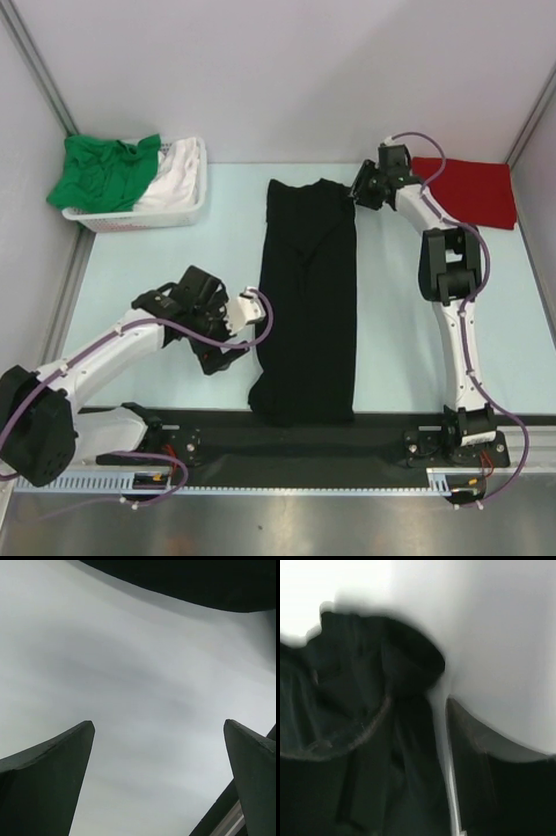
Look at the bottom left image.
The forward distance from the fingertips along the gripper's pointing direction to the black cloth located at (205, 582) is 3.2 inches.
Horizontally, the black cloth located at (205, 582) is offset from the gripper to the right.
